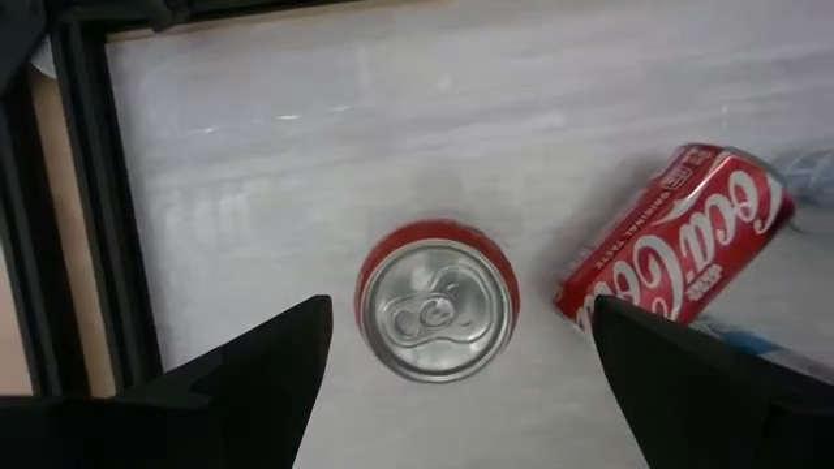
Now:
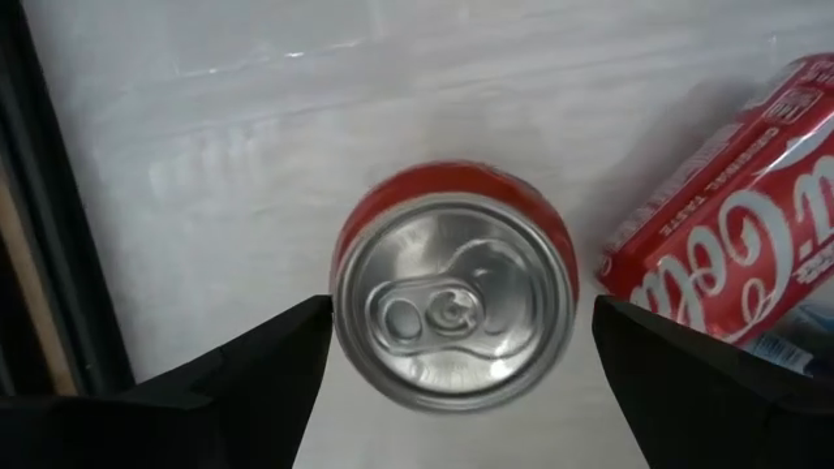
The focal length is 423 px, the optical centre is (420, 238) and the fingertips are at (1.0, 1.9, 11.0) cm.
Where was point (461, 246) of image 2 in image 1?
[439, 271]
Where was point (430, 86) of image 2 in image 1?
[416, 151]
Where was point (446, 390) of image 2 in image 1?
[436, 368]
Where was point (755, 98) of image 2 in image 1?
[656, 170]
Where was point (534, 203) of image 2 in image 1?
[485, 244]
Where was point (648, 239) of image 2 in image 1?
[587, 271]
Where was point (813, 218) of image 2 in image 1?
[693, 254]
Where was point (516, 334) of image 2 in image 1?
[479, 324]
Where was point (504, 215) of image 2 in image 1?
[467, 252]
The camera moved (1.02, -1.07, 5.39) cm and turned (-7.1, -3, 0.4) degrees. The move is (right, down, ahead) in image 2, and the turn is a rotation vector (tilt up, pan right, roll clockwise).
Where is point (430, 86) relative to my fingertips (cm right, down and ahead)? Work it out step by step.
Same point in image 1: (416, 151)
Lens distortion: small
With the camera's turn undone = (416, 151) rotated by (7.1, 3, -0.4) degrees = (438, 94)
Shift in x = 438 - 430 = 8 px, too small to triangulate
Estimated depth ~ 20.0 cm
Right of the camera = (x - centre x) * depth / focal length = (430 - 420) * 20.0 / 423 = 0.5 cm
Down from the camera = (y - centre y) * depth / focal length = (86 - 238) * 20.0 / 423 = -7.2 cm
From the fingertips = (right, down, depth) - fingertips = (0.5, -7.2, 20.0) - (1.0, 1.9, 11.0) = (-0.5, -9.1, 9.0) cm
Between the fingers? no
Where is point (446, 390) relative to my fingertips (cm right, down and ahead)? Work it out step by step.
Same point in image 1: (436, 368)
Lens distortion: small
With the camera's turn undone = (436, 368) rotated by (7.1, 3, -0.4) degrees = (458, 313)
Shift in y = 313 - 390 = -77 px
Pixels from centre = 313 - 238 = 75 px
Depth = (focal length * move down - pixels from centre * move ahead) / shift = (423 * (-1.07) - 75 * 5.39) / (-77) = (-452.61 - 404.25) / (-77) = -856.86 / (-77) = 11.1 cm
Right of the camera = (x - centre x) * depth / focal length = (446 - 420) * 11.1 / 423 = 0.7 cm
Down from the camera = (y - centre y) * depth / focal length = (390 - 238) * 11.1 / 423 = 4.0 cm
From the fingertips = (right, down, depth) - fingertips = (0.7, 4.0, 11.1) - (1.0, 1.9, 11.0) = (-0.3, 2.1, 0.1) cm
Between the fingers? no
